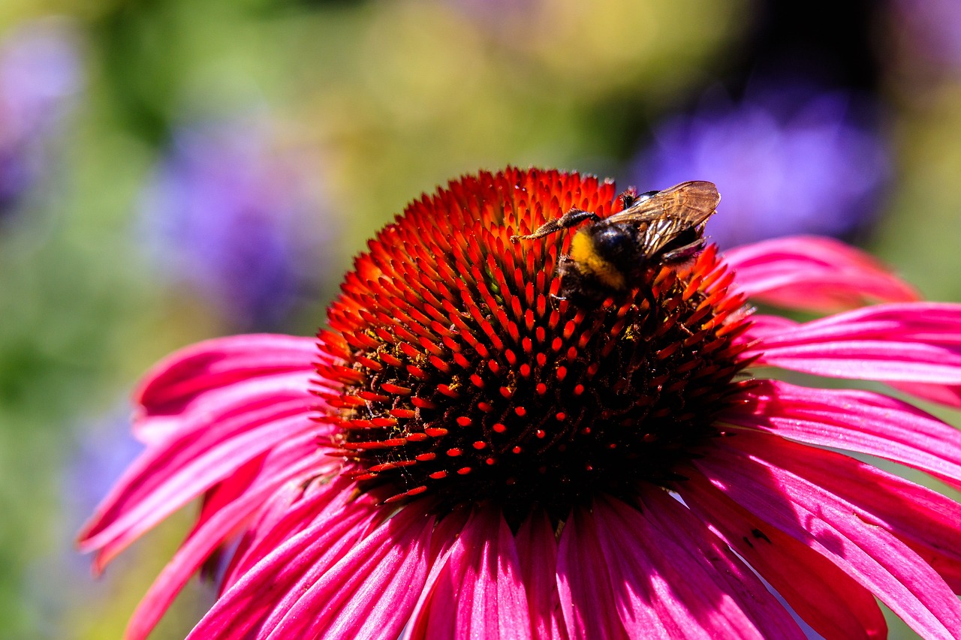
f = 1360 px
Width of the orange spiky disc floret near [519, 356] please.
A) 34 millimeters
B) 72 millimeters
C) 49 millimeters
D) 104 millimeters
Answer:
A)
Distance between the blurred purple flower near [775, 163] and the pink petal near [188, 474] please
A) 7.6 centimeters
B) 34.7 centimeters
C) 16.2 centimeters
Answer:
C)
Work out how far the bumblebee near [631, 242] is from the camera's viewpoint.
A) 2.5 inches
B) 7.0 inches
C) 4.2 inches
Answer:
C)
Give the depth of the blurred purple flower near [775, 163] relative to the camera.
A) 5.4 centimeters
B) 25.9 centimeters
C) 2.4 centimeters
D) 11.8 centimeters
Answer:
B)
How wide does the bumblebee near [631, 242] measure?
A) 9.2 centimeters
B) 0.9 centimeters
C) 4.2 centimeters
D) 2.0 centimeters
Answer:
B)
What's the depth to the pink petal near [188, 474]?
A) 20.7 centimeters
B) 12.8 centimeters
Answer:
B)
